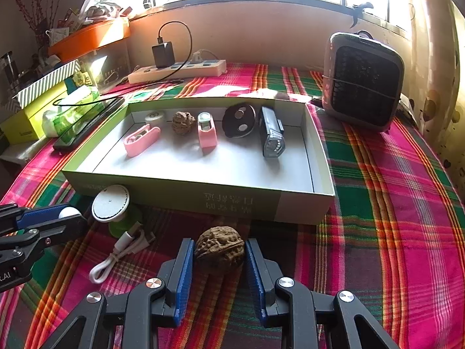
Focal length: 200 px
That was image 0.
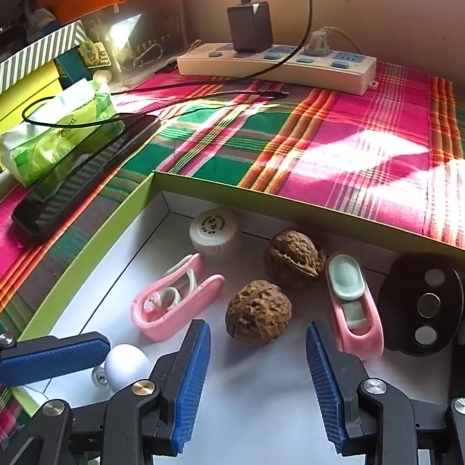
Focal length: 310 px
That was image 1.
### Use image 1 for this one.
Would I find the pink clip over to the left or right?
right

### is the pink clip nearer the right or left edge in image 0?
left

